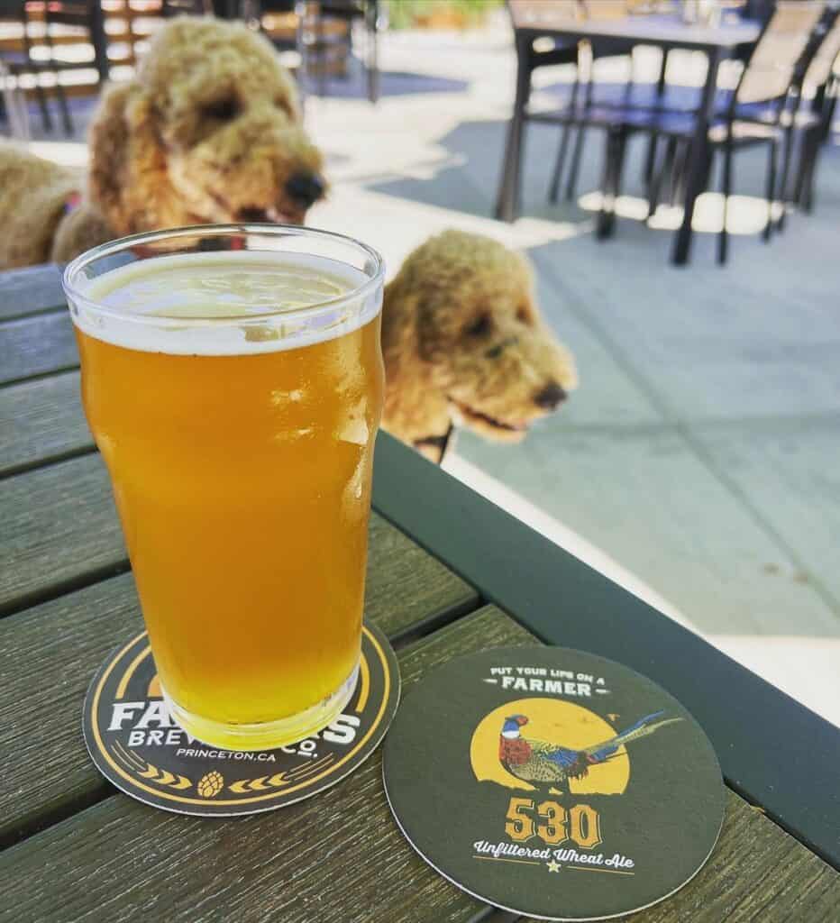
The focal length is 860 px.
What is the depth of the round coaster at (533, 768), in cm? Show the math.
Endpoints: (382, 779), (724, 781)
True size ≈ 19.4 cm
Apparent size = sqrt((724 - 382)^2 + (781 - 779)^2) = 342 px
Depth = focal length * true size / apparent size = 860 * 19.4 / 342 = 48.8 cm
